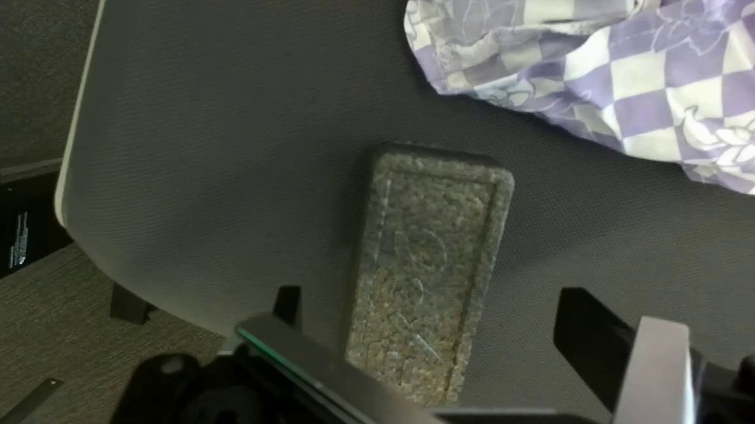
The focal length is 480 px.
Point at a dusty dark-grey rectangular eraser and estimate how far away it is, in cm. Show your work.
Location: (441, 190)
Edge pixels: (358, 263), (486, 287)
Size in the image = sqrt((486 - 358)**2 + (287 - 263)**2) = 130 px
Physical size ~ 5.0 cm
Depth = focal length * physical size / size in the image = 480 * 5.0 / 130 = 18.5 cm
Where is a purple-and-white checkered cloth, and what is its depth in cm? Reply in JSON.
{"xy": [629, 69], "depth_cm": 15.4}
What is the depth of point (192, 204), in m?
0.204
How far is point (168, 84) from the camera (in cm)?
18.6
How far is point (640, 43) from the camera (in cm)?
14.8
